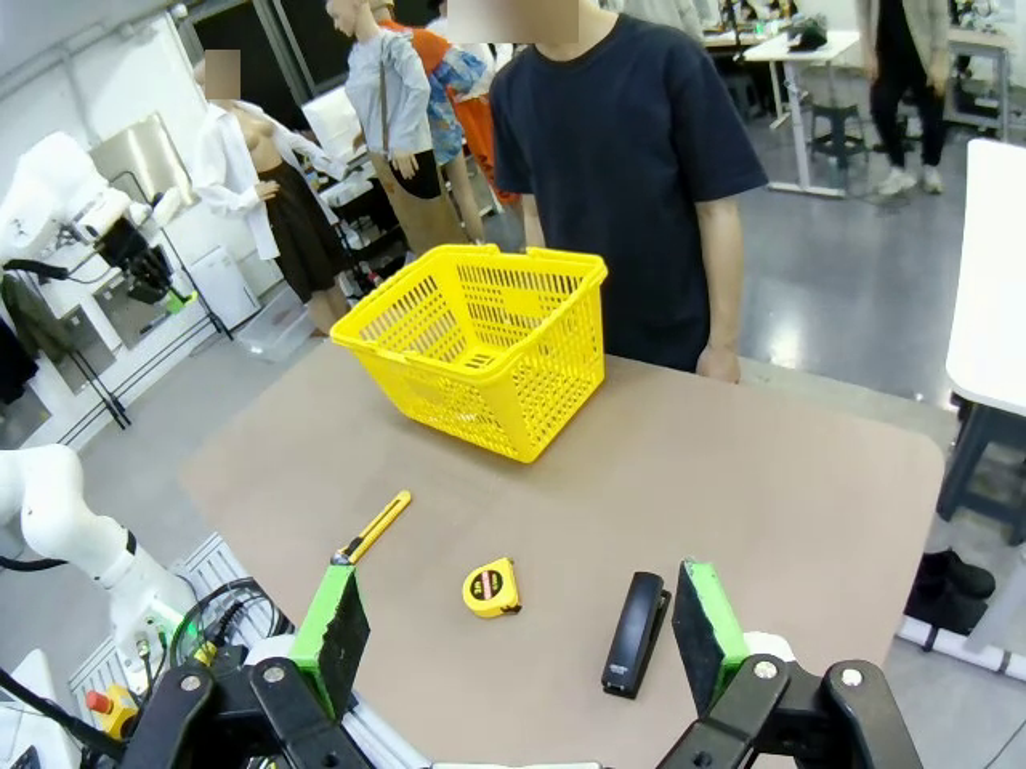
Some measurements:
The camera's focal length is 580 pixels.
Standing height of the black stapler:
53 mm
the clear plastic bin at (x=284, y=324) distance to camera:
3456 mm
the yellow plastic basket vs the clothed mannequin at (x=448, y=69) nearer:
the yellow plastic basket
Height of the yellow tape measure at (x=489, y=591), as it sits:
23 mm
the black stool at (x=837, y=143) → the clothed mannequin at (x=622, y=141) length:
3155 mm
